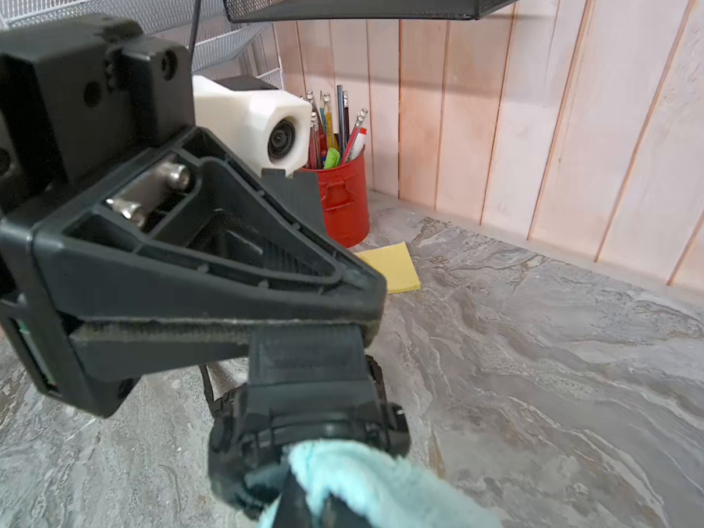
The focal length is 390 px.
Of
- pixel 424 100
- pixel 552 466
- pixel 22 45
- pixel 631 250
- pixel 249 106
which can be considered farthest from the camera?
pixel 424 100

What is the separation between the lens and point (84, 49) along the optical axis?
0.279 feet

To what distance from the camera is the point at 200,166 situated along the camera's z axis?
0.372 ft

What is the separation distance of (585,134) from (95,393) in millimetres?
495

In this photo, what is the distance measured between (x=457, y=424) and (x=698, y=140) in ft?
1.087

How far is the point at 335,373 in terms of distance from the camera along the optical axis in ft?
0.315

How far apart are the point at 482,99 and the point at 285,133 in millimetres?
392

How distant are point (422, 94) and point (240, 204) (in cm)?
48.6

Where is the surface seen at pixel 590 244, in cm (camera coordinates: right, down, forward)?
(28.3, -2.2, 49.4)

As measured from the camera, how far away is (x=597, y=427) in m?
0.334

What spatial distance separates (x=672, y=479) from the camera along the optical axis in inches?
11.93

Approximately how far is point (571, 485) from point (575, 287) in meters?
0.207

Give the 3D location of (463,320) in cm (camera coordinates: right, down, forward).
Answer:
(11.5, 5.5, 42.8)

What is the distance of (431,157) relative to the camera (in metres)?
0.582

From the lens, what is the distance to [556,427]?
1.104ft

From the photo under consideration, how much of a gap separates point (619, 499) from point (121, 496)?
38.9cm

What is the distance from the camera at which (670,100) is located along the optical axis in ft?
1.272

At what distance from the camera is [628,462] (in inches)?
12.31

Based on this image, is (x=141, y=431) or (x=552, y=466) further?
(x=141, y=431)

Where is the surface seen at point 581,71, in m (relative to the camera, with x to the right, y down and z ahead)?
(0.232, -0.184, 0.419)

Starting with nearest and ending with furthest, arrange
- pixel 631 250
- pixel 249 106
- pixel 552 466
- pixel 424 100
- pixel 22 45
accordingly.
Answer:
1. pixel 22 45
2. pixel 249 106
3. pixel 552 466
4. pixel 631 250
5. pixel 424 100

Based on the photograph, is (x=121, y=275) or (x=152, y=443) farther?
(x=152, y=443)

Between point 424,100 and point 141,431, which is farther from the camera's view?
point 424,100
